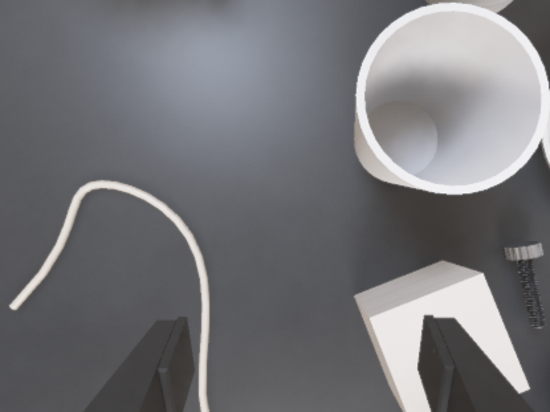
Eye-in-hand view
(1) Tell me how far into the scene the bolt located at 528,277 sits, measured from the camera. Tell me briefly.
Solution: Somewhere near 223 millimetres.
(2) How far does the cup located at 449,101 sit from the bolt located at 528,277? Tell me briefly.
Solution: Estimated: 102 millimetres.
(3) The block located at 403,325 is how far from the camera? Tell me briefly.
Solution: Around 187 millimetres.
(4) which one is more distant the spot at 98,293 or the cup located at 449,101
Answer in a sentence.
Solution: The spot at 98,293 is the more distant one.
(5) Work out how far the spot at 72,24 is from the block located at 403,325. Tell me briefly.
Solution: Around 241 millimetres.
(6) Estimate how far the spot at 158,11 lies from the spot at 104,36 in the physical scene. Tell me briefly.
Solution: approx 34 millimetres
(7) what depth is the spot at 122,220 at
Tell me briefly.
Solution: Depth: 250 millimetres.
